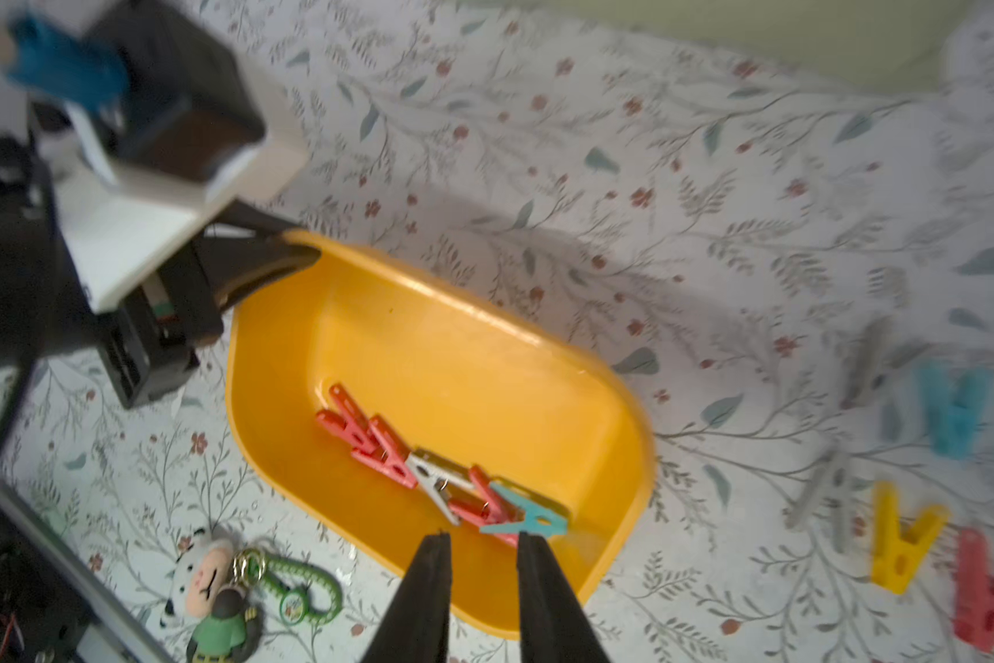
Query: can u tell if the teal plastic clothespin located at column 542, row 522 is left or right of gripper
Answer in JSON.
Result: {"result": "right"}
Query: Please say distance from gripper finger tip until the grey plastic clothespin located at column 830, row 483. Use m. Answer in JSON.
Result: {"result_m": 0.254}
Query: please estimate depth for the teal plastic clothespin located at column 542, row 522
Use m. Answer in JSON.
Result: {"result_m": 0.261}
